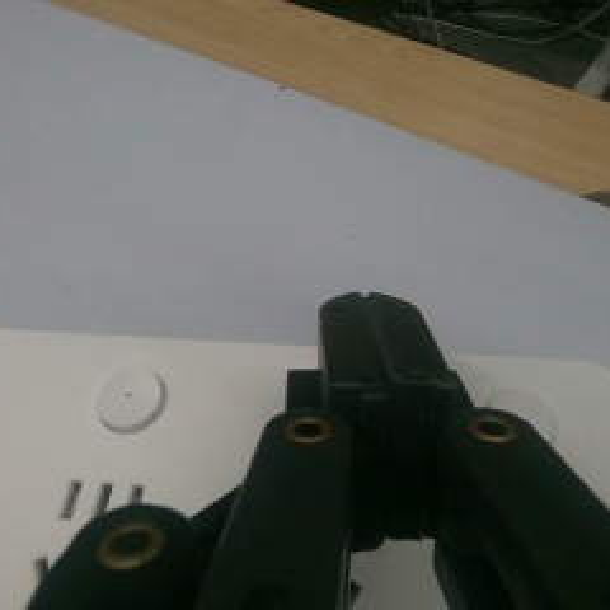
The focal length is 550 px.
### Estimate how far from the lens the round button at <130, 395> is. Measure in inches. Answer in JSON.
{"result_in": 4.8}

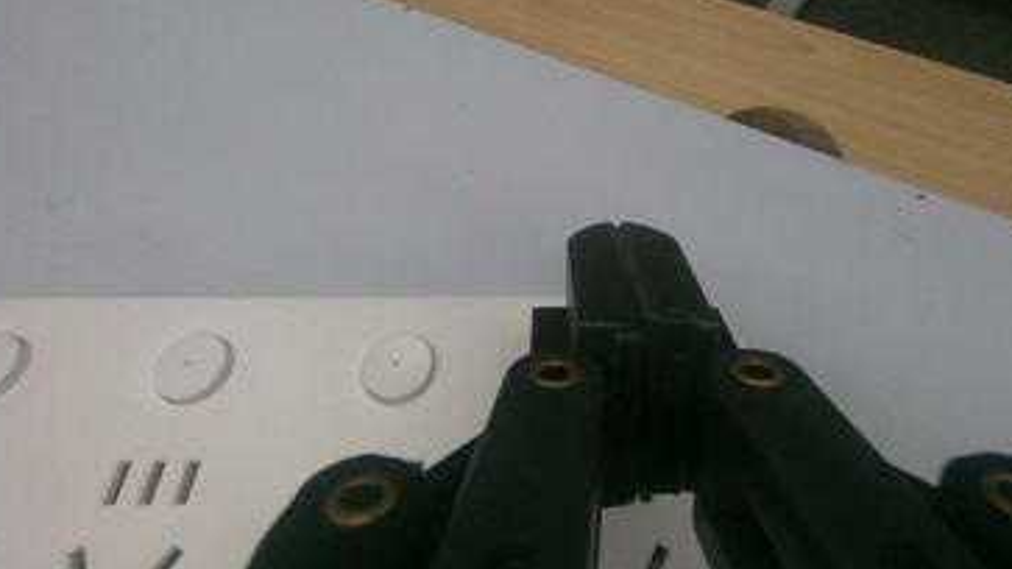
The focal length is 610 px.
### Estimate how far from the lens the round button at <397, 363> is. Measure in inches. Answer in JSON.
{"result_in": 4.9}

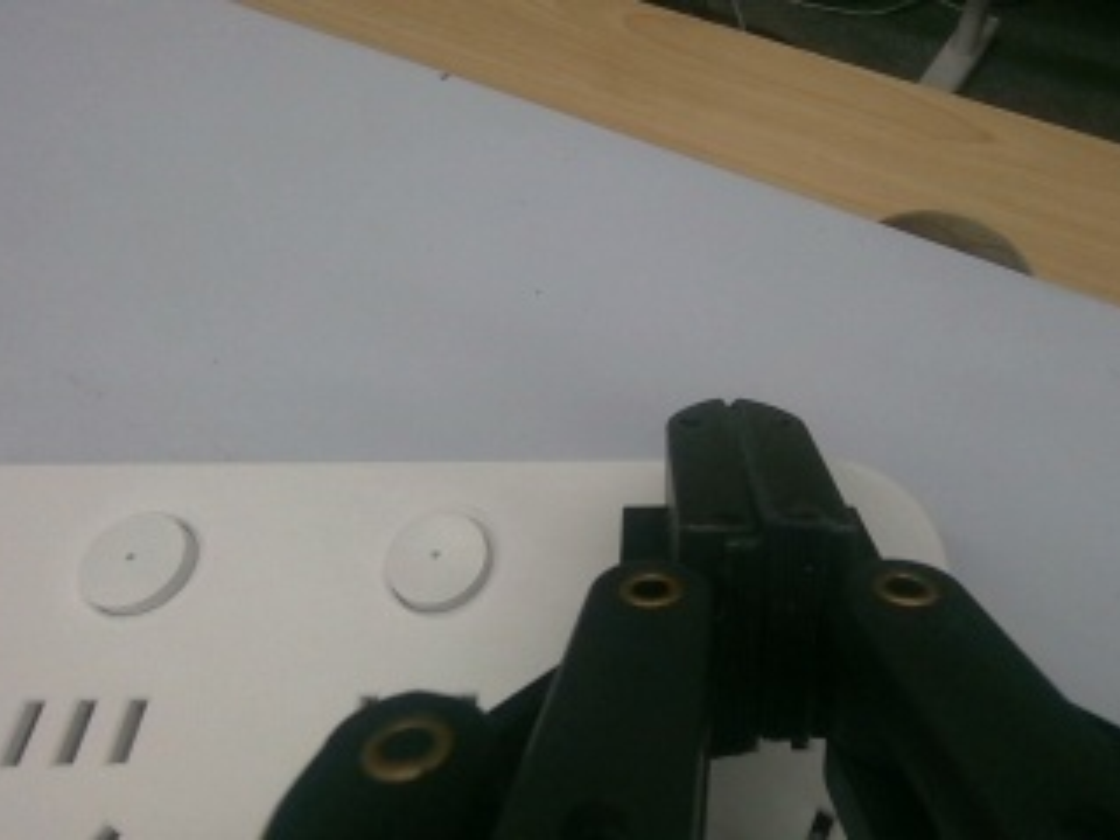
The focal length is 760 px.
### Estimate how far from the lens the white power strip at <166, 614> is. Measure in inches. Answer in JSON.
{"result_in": 4.1}

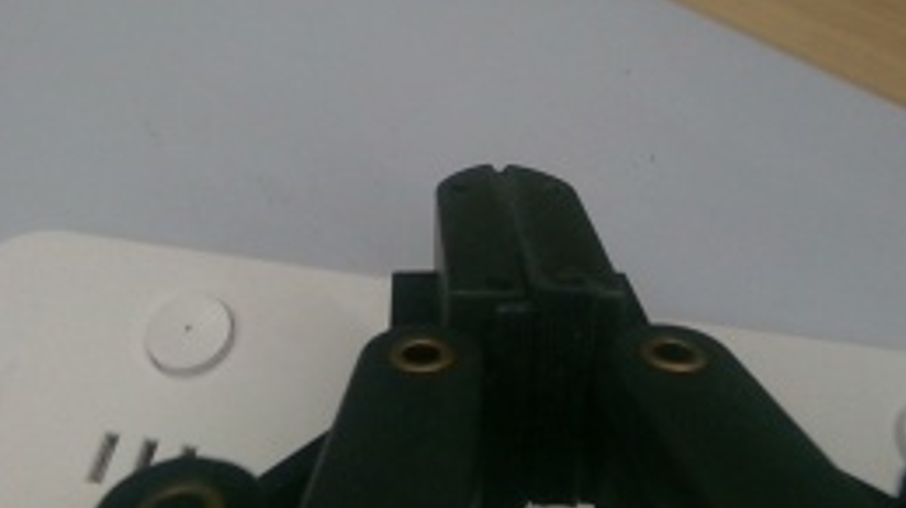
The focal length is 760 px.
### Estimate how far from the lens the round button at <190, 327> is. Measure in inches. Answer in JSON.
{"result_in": 5.2}

